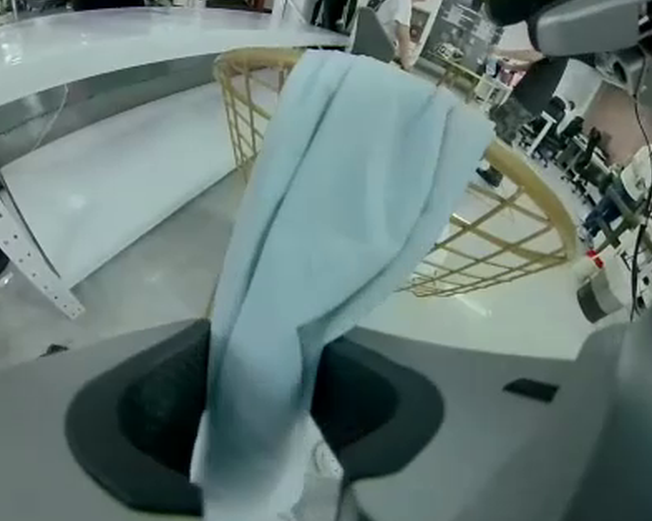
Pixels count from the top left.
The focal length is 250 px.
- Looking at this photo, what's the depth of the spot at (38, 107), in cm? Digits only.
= 39.0
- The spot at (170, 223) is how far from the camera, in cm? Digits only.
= 79.5
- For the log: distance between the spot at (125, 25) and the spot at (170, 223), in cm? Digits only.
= 67.1
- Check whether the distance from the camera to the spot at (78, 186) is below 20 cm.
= no
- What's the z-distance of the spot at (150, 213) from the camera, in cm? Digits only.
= 59.3
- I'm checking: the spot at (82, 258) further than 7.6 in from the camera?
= yes
